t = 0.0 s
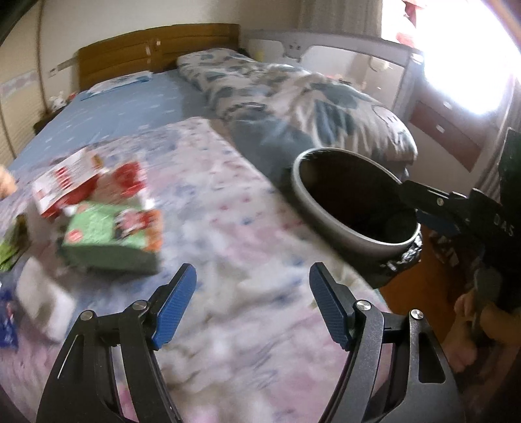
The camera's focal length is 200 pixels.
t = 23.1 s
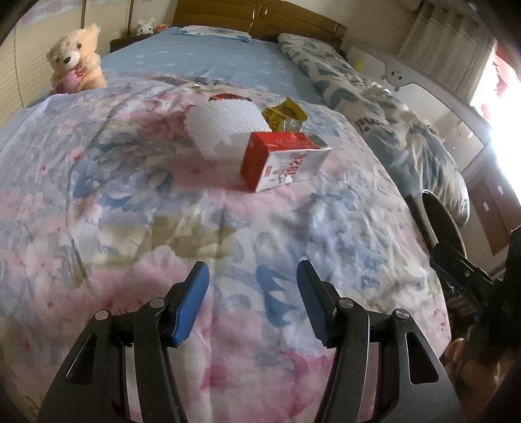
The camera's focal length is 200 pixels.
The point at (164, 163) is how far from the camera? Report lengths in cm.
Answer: 18.3
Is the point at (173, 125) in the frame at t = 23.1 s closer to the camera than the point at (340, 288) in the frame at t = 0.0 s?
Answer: nope
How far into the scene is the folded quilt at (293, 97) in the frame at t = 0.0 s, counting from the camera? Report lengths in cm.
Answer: 45.1
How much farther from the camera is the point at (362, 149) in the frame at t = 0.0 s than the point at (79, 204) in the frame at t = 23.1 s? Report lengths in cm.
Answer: 24.2
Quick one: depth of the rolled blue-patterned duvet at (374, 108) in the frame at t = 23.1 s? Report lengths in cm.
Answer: 46.2
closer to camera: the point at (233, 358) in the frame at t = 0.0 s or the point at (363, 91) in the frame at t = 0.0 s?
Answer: point at (233, 358) in the frame at t = 0.0 s
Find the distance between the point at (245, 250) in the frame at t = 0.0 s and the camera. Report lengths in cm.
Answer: 17.8
